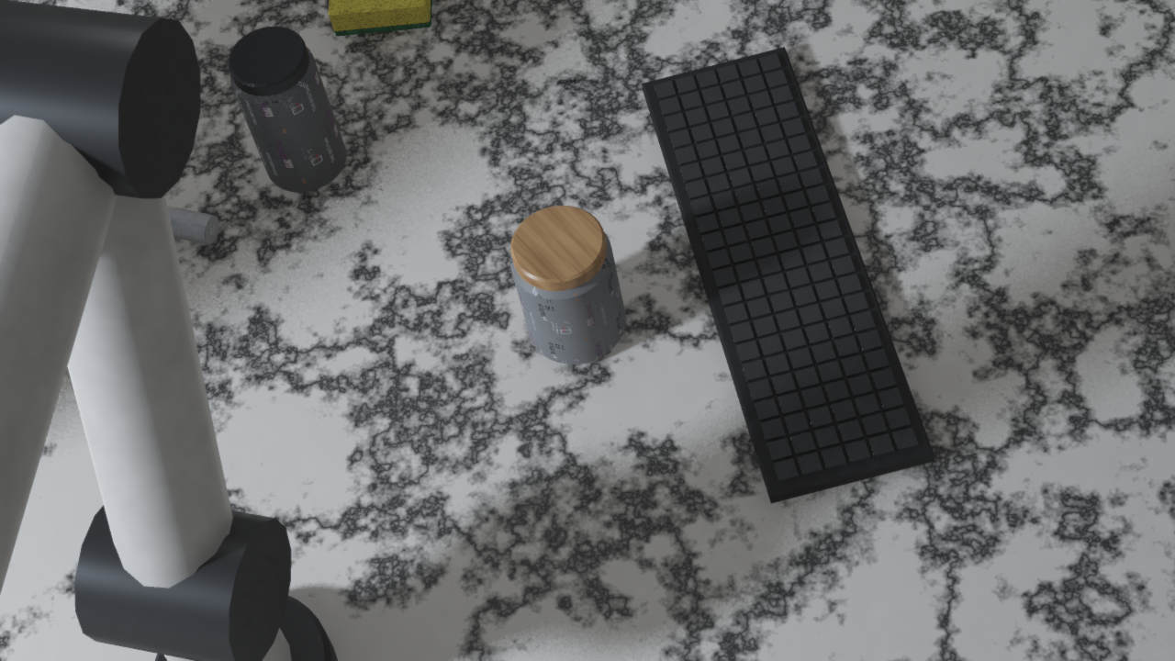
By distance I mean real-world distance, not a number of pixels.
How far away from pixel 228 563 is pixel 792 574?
0.441m

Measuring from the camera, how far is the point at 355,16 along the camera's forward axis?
201.4 cm

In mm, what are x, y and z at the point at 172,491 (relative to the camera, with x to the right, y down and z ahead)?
(-268, 104, 1426)

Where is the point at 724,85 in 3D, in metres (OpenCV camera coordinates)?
(0.119, -0.212, 1.922)

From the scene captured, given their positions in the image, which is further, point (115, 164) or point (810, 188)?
point (810, 188)

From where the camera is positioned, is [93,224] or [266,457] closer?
[93,224]

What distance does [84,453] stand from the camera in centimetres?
181.7

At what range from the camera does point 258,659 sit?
1528 mm

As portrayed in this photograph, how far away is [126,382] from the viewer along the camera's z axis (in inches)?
53.69

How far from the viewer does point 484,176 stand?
1.923 metres

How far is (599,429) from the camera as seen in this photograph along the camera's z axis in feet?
5.786

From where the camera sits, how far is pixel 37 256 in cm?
120.7

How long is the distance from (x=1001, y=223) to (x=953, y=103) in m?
0.134

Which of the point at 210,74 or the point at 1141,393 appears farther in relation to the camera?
the point at 210,74

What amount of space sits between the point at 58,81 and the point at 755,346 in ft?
2.320

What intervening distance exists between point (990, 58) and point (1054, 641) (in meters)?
0.557

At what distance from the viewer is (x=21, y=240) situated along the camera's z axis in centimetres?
120.7

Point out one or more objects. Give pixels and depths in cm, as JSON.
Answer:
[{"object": "keyboard", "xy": [784, 278], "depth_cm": 180.4}, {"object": "battery", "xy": [194, 225], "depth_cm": 190.4}]
